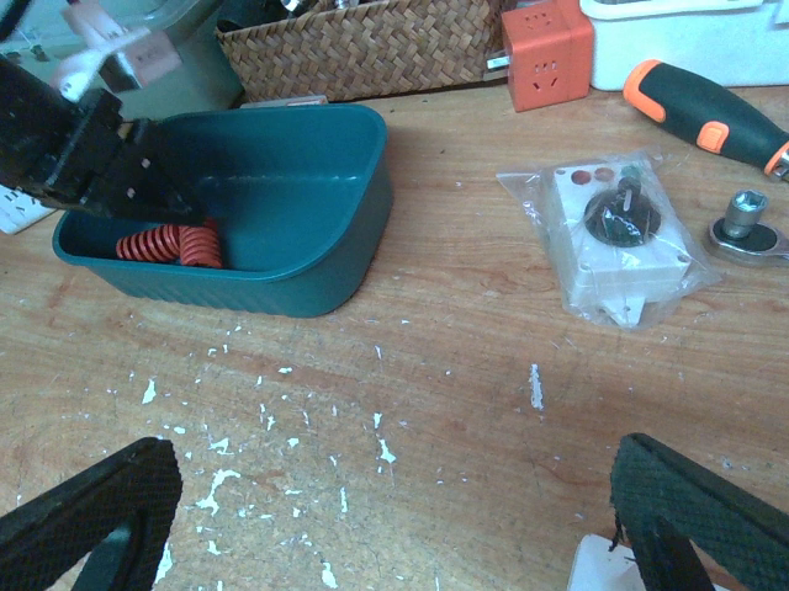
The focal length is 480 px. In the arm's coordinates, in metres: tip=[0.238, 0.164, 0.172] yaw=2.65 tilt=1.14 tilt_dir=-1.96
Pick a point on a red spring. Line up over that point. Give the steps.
Red spring: pixel (157, 245)
Going straight down, the gripper lands at: (476, 571)
Gap right in the picture: about -0.224 m
Gap up in the picture: about 0.226 m
Picture right, in the arm's axes = (cos(yaw), sin(yaw)) = (cos(2.65), sin(2.65)) = (-0.882, 0.472)
Picture up, in the arm's axes = (-sin(yaw), cos(yaw)) = (-0.472, -0.882)
Move = gap right * picture right + gap up * picture up = -0.224 * (-0.882, 0.472) + 0.226 * (-0.472, -0.882) = (0.091, -0.305) m
New position = tip + move = (0.238, 0.164) + (0.091, -0.305) = (0.329, -0.141) m
Distance to move = sqrt(0.091^2 + (-0.305)^2) = 0.318 m
Lined up before the move (within 0.02 m)? 0.318 >= 0.02, so no
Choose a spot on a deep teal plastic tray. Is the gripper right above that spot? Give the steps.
Deep teal plastic tray: pixel (291, 179)
Going straight down, the gripper lands at: (476, 571)
Gap right in the picture: about -0.128 m
Gap up in the picture: about 0.301 m
Picture right, in the arm's axes = (cos(yaw), sin(yaw)) = (cos(2.65), sin(2.65)) = (-0.882, 0.472)
Picture up, in the arm's axes = (-sin(yaw), cos(yaw)) = (-0.472, -0.882)
Move = gap right * picture right + gap up * picture up = -0.128 * (-0.882, 0.472) + 0.301 * (-0.472, -0.882) = (-0.029, -0.326) m
New position = tip + move = (0.238, 0.164) + (-0.029, -0.326) = (0.209, -0.162) m
Distance to move = sqrt((-0.029)^2 + (-0.326)^2) = 0.327 m
Lined up (within 0.02 m)? 0.327 >= 0.02, so no
